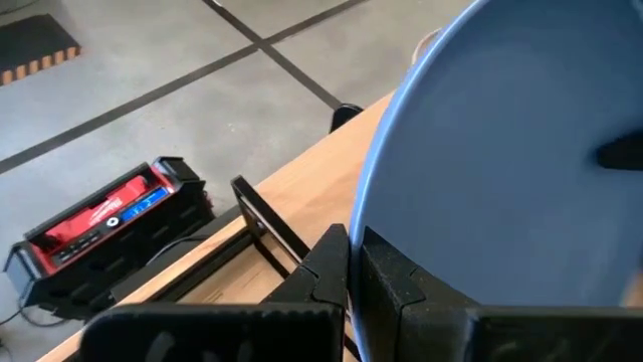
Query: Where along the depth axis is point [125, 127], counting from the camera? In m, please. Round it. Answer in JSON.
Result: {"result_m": 1.60}
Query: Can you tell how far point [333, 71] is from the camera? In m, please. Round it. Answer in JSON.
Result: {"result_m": 1.95}
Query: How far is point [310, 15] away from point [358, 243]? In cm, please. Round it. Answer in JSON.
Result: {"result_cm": 248}
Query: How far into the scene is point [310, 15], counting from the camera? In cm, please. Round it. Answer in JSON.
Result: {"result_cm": 226}
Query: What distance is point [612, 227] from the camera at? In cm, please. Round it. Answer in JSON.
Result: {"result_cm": 18}
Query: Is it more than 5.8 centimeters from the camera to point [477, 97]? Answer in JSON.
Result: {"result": true}
